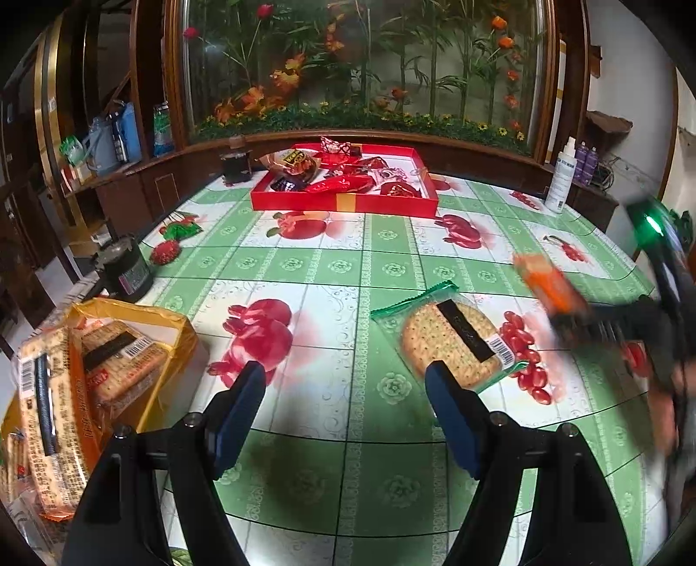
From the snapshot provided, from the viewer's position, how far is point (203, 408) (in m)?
0.149

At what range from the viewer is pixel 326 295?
23.1 cm

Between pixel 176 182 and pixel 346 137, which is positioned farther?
pixel 176 182

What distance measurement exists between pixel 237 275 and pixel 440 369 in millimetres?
215

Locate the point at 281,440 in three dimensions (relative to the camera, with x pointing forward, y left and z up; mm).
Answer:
(138, 38, -88)

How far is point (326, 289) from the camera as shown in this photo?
23.8 centimetres

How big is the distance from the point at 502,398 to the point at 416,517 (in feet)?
0.328

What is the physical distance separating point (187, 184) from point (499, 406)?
150.2 cm

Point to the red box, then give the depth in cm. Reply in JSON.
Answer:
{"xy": [344, 205], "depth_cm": 34.3}

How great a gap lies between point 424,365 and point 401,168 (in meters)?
0.377

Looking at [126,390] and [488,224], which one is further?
[488,224]

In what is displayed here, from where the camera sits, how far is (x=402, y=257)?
0.902ft

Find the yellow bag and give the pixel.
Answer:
[174,331]

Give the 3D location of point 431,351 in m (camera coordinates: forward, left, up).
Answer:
(0.168, -0.057, -0.039)

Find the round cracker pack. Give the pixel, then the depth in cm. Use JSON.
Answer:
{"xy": [453, 344], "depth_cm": 17.0}

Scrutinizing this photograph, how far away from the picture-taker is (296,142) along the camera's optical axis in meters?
1.011

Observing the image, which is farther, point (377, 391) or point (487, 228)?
point (487, 228)

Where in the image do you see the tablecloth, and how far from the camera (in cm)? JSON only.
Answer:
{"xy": [348, 270], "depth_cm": 25.7}

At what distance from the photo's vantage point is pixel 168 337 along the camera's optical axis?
16.0 centimetres

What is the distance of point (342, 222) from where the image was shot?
32.9 cm

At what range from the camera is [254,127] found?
1001mm
